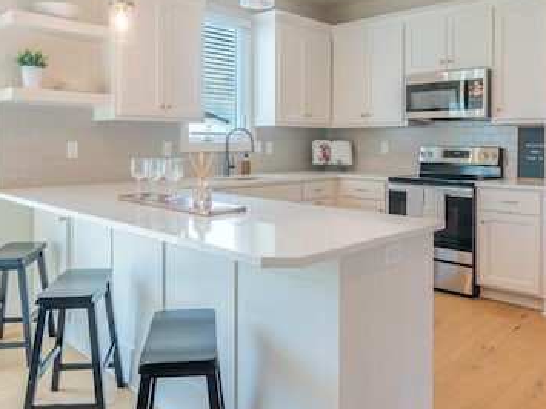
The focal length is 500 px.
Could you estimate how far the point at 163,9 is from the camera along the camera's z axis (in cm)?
351

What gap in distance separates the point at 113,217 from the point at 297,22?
3280mm

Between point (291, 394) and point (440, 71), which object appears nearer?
point (291, 394)

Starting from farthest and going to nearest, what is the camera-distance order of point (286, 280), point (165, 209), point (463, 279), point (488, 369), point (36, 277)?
point (463, 279) > point (36, 277) > point (488, 369) > point (165, 209) > point (286, 280)

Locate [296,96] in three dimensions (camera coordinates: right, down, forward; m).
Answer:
(0.22, -1.04, 4.70)

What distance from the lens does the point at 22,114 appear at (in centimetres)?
323

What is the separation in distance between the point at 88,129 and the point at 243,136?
1.55 metres

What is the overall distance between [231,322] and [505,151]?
323 cm

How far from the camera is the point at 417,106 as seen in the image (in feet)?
14.4

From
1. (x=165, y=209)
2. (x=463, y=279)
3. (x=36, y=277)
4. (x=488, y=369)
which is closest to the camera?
(x=165, y=209)

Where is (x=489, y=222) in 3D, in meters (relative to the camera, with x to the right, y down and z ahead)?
(1.64, 0.12, 3.86)

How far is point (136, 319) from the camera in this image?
8.10 ft

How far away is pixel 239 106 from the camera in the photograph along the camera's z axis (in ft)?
15.4

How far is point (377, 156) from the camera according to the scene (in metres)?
5.13

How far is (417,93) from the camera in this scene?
4.38 m

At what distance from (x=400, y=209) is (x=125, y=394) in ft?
8.83

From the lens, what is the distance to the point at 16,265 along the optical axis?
269 cm

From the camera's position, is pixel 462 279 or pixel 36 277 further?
pixel 462 279

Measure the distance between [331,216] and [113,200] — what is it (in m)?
1.14

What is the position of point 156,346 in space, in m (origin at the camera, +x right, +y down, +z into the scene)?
(-0.38, 0.45, 1.66)

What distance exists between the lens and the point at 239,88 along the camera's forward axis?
15.3ft

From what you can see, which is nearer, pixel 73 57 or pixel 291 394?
pixel 291 394

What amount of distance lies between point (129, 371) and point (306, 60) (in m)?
3.30
